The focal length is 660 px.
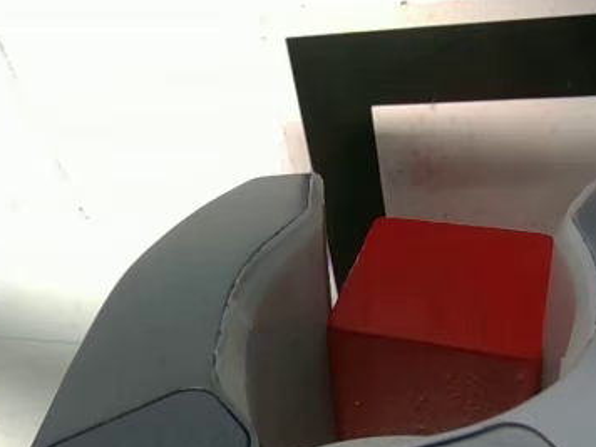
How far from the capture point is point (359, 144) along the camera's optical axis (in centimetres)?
16.5

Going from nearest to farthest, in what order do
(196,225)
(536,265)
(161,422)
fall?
(161,422) → (196,225) → (536,265)

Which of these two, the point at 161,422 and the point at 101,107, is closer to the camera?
the point at 161,422

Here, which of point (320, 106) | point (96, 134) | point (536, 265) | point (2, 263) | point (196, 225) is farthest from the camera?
point (2, 263)

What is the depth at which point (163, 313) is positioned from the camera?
0.284 feet

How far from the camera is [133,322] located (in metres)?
0.09

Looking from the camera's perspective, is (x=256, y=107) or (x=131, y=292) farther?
(x=256, y=107)

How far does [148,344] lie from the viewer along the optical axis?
8.2 centimetres

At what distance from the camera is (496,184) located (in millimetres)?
161

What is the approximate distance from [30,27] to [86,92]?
0.02 m

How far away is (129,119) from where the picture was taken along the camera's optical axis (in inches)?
7.04

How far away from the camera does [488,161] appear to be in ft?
0.52

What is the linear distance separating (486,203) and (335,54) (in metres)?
0.05

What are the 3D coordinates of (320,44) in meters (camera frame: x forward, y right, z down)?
(0.151, 0.005, -0.041)

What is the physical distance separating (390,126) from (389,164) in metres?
0.01

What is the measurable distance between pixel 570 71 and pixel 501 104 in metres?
0.02

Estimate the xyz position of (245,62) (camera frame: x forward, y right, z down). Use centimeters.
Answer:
(15.9, -1.3, -3.9)

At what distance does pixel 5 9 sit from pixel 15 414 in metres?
0.20

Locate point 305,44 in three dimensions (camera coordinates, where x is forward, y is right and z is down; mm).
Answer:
(153, 2, -41)

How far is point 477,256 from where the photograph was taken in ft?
0.43

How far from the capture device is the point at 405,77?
0.15 meters
